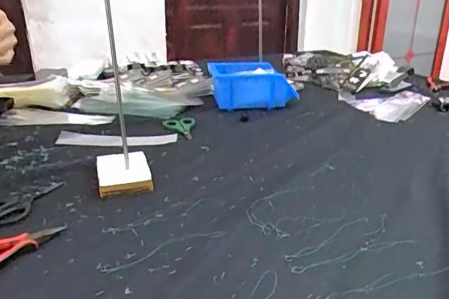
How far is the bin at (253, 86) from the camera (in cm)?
100.1
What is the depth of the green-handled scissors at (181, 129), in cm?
83.3
